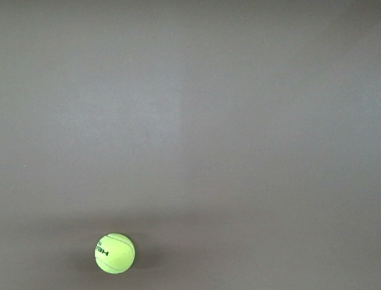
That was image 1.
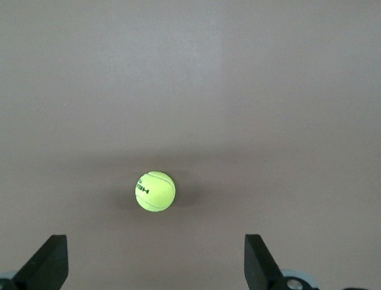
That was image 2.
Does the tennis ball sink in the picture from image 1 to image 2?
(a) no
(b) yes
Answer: (a)
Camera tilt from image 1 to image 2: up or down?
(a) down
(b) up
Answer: (a)
